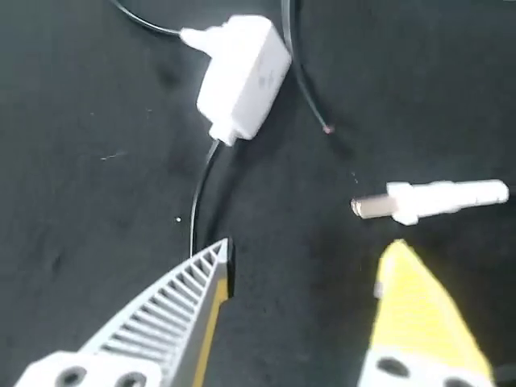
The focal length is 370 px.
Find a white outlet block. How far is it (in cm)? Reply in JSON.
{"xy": [243, 76], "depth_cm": 16.2}
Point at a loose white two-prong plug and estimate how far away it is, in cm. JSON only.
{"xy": [435, 201], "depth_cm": 14.0}
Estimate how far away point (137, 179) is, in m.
0.200
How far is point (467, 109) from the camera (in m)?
0.156
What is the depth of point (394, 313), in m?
0.091
